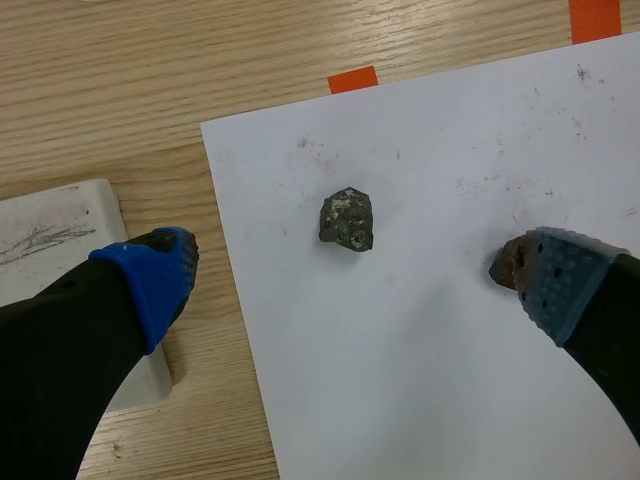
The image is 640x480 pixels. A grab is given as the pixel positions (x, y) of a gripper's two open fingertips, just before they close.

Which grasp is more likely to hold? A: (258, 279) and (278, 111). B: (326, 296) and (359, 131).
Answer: B

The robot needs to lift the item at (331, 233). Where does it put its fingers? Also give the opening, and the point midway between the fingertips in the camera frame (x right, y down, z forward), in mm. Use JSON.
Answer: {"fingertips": [[300, 255], [390, 182]], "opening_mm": 49, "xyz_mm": [9, -12, 169]}

